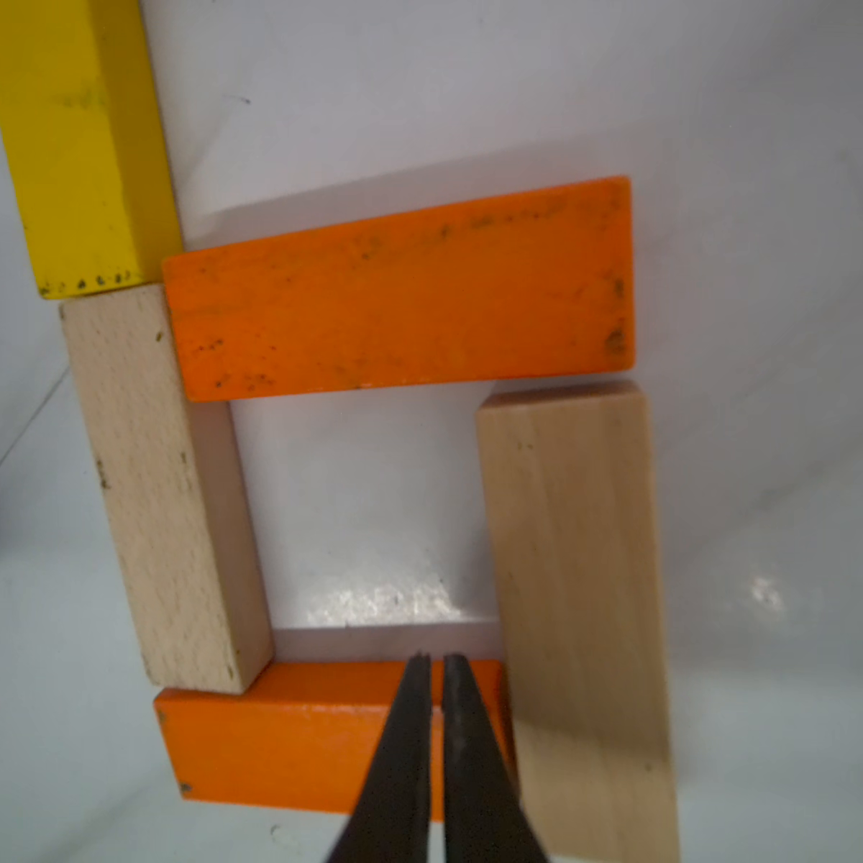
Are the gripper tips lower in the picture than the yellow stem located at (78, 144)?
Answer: Yes.
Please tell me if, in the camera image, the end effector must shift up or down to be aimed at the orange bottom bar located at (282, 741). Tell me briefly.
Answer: Down, in the camera frame.
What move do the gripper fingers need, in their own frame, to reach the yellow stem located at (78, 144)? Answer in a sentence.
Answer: I'd say 7.3 cm to the left, 9.0 cm up and 4.7 cm forward.
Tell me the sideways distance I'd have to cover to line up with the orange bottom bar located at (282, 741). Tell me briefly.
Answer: 3.7 cm to the left, roughly.
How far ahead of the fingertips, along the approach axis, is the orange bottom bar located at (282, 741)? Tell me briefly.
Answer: Looks like 0.8 cm.
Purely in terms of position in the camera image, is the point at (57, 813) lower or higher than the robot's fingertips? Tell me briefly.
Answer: The point at (57, 813) is lower in the camera image.
